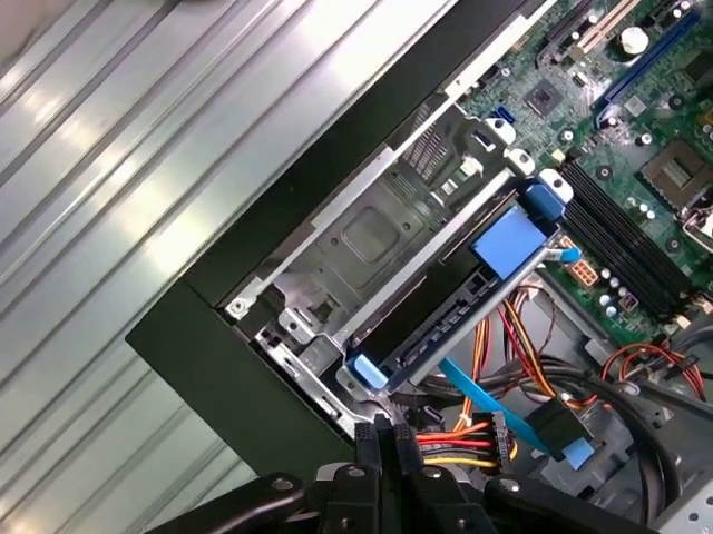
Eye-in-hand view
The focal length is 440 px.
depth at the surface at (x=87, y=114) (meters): 0.351
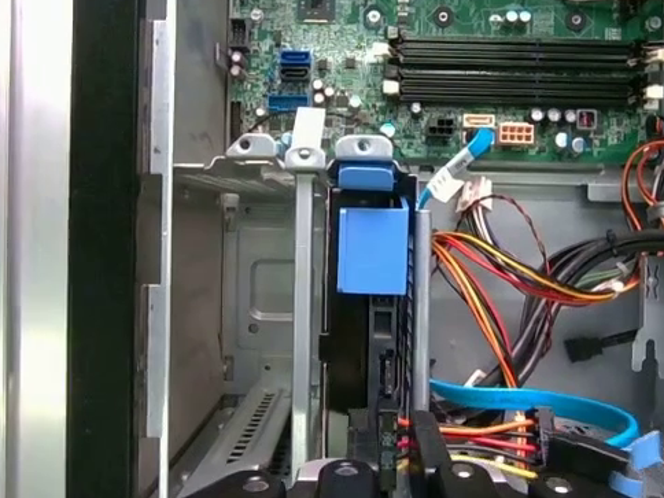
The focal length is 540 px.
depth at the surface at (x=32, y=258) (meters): 0.337
